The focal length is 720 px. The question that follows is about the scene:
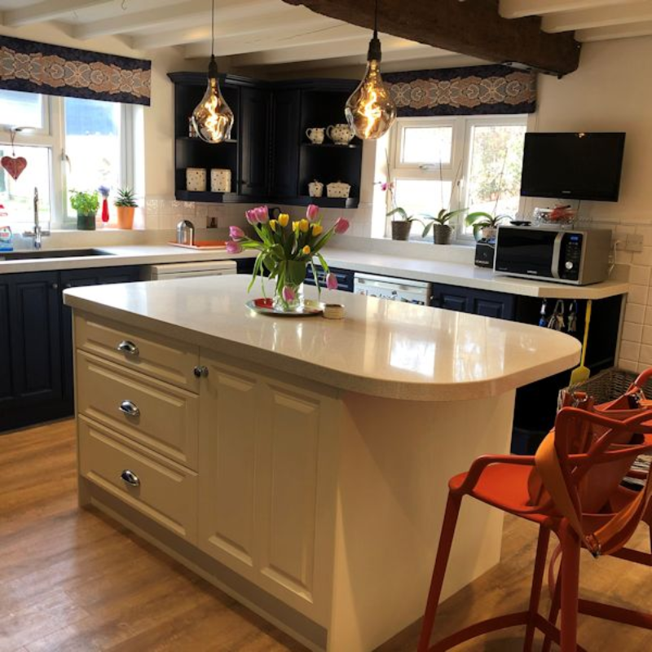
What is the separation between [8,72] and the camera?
418 cm

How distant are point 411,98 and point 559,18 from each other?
1334 millimetres

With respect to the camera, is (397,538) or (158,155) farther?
(158,155)

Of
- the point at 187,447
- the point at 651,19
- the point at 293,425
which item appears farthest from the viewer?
the point at 651,19

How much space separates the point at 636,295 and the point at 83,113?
3.65 m

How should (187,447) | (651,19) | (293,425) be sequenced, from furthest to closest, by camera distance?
(651,19) → (187,447) → (293,425)

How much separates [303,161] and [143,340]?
9.68 feet

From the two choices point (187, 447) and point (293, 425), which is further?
point (187, 447)

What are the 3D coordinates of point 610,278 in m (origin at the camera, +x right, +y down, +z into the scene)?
(1.61, -0.27, 4.05)

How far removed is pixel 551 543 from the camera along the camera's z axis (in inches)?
118

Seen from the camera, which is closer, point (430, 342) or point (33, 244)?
point (430, 342)

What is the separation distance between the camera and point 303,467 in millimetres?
2084

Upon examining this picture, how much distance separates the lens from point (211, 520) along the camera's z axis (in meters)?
2.43

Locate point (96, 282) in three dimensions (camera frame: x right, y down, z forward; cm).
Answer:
(-132, -25, 413)

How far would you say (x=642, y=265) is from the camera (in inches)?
155

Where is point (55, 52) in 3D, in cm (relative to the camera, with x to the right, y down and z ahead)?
(-165, -166, 437)

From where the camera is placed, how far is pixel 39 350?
3.96 m

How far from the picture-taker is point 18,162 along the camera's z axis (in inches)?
172

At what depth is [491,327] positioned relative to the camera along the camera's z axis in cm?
253

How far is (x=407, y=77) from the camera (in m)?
4.80

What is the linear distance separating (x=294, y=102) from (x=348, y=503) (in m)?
3.76

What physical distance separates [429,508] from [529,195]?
7.95 feet

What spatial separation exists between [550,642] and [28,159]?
4.05m
